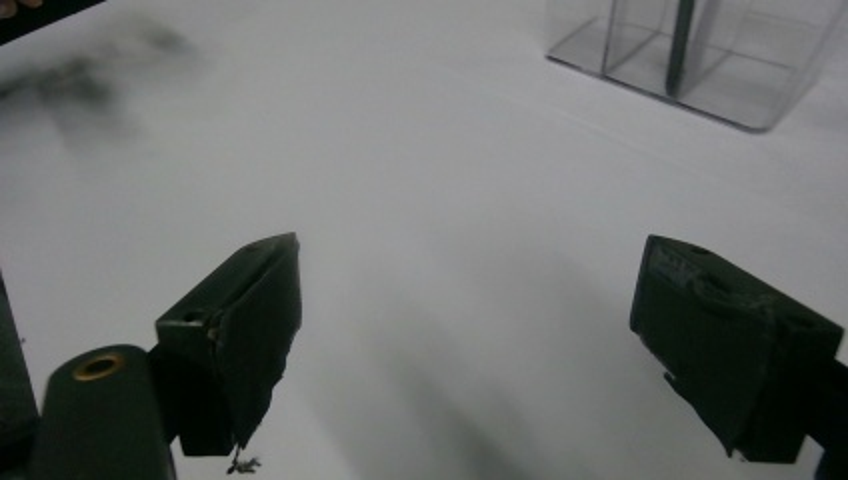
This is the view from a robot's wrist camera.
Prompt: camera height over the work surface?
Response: 0.15 metres.

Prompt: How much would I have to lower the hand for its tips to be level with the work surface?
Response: 0.06 metres.

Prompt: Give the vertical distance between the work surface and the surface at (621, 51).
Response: 0.02 metres.

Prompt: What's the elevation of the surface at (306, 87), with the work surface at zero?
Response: 0.00 metres.

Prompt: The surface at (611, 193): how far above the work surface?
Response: 0.00 metres.

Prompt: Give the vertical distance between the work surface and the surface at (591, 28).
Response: 0.03 metres.

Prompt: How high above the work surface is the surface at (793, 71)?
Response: 0.03 metres.

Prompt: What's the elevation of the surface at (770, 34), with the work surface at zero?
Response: 0.04 metres.

